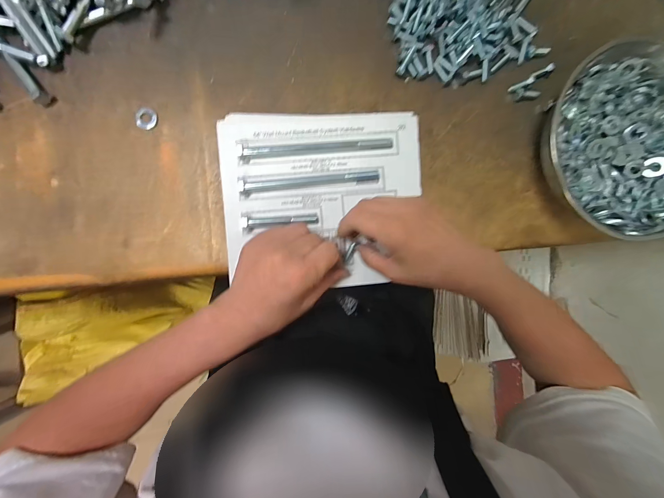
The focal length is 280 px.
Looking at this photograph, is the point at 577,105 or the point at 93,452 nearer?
the point at 93,452

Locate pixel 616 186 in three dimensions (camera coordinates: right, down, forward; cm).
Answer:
(35.6, -7.8, 35.1)

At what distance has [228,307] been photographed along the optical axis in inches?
9.87

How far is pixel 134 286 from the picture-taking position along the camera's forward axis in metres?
0.746

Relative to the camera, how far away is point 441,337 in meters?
1.097

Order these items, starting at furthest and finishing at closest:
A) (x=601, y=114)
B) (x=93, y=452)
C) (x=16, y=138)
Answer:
1. (x=601, y=114)
2. (x=16, y=138)
3. (x=93, y=452)

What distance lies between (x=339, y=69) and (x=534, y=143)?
26.9 centimetres

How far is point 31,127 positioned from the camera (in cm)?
31.7

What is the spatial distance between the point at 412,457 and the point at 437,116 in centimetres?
36.4

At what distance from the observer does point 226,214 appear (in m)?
0.311

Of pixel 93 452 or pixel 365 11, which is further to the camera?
pixel 365 11

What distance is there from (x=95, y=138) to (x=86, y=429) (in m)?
0.297

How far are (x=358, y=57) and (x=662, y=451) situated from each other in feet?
1.541

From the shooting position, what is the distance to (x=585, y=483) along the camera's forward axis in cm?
19.0

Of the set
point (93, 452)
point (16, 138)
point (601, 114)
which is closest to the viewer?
point (93, 452)

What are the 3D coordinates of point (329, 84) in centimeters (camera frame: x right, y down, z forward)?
(-0.3, -20.0, 34.3)

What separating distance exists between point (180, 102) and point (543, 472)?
0.472m

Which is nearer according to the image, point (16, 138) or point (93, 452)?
point (93, 452)

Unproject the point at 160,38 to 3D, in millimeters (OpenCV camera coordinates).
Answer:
(-199, -243, 327)

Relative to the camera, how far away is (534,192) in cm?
37.0

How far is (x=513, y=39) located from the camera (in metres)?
0.354

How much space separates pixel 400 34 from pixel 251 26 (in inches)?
6.99

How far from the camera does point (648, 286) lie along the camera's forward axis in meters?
0.610
